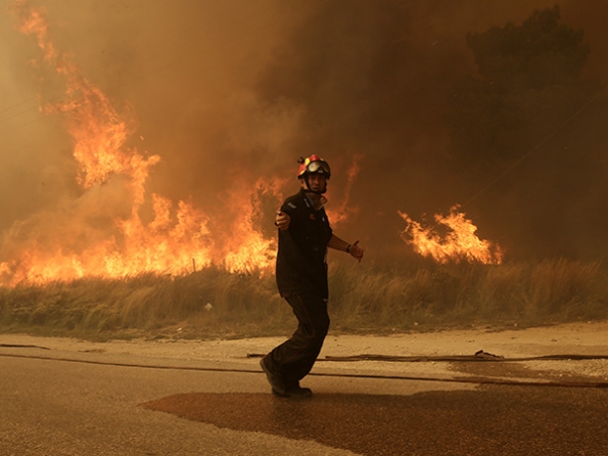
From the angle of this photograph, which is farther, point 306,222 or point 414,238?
point 414,238

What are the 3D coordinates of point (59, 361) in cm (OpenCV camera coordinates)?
(-312, 171, 850)

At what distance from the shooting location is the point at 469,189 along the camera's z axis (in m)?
20.3

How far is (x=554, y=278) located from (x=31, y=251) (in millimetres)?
21136

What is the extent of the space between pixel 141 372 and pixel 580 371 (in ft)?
14.5

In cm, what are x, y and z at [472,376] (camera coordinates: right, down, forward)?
(155, 137, 611)

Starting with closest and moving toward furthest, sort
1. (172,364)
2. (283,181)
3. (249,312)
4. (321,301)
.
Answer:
(321,301)
(172,364)
(249,312)
(283,181)

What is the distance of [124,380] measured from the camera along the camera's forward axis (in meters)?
6.52

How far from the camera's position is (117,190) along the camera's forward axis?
87.0 feet

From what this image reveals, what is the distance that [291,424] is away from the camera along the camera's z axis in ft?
14.4

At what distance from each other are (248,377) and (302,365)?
143 cm

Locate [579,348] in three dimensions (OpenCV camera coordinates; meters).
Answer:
(3.38, 1.47, 8.16)

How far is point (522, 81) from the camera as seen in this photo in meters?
19.6

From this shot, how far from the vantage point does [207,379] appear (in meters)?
6.32

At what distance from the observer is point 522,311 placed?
12.3 metres

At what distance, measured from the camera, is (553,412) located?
14.2 feet

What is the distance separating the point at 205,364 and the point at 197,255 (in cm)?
1424

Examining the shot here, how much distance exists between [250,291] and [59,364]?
7390 millimetres

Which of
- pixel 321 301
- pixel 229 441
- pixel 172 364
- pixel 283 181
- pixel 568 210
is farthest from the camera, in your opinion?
pixel 283 181

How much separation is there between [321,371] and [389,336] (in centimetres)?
440

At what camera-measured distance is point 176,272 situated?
18273mm

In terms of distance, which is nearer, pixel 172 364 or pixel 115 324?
pixel 172 364

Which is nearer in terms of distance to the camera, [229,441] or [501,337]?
[229,441]
